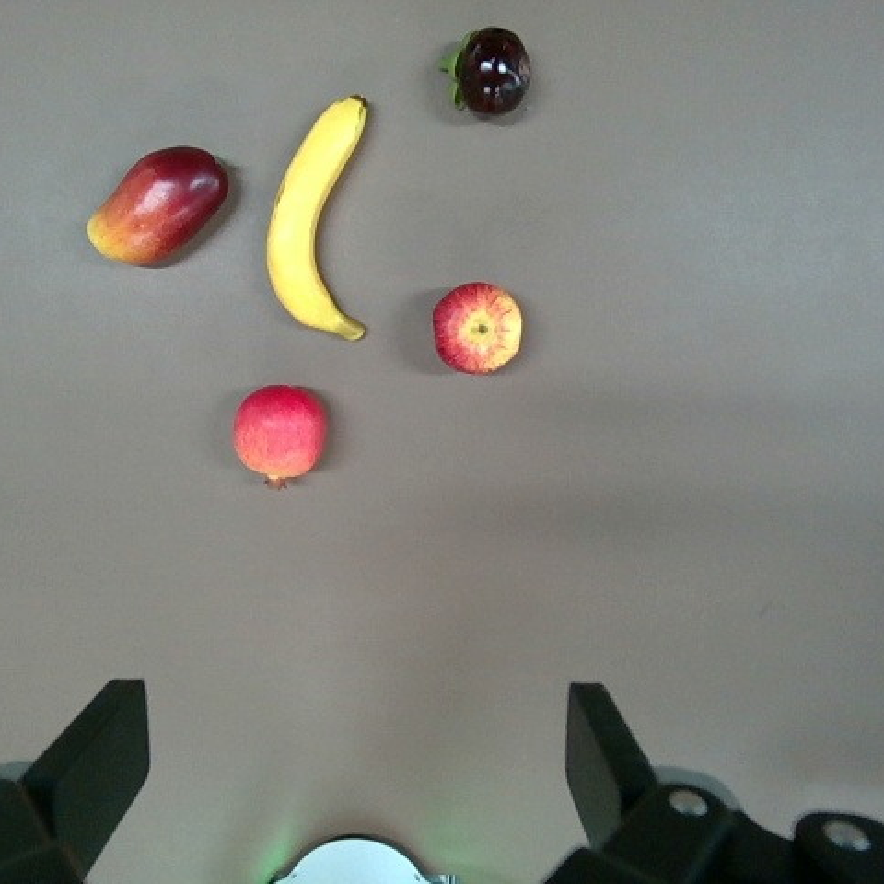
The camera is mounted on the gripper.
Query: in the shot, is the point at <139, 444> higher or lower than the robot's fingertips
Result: higher
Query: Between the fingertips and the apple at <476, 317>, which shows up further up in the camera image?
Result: the apple at <476, 317>
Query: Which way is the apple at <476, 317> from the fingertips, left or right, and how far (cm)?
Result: 6.8cm right
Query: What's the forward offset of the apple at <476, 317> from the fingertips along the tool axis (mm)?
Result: about 407mm
